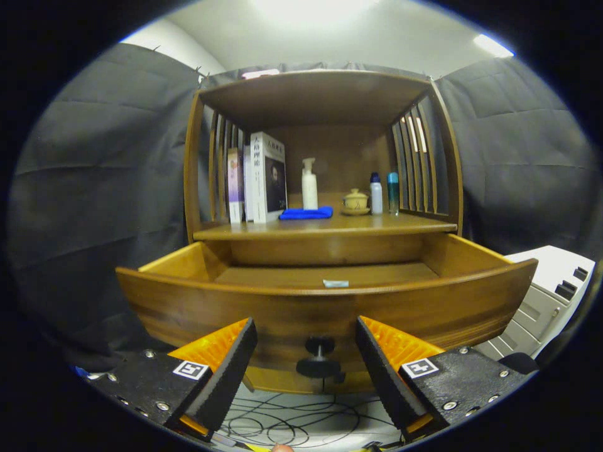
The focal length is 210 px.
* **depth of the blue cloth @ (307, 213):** 55.3cm.
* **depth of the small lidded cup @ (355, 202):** 55.7cm.
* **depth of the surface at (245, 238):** 37.4cm.
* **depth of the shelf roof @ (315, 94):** 41.9cm.
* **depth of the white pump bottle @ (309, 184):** 58.5cm.
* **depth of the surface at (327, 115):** 57.0cm.
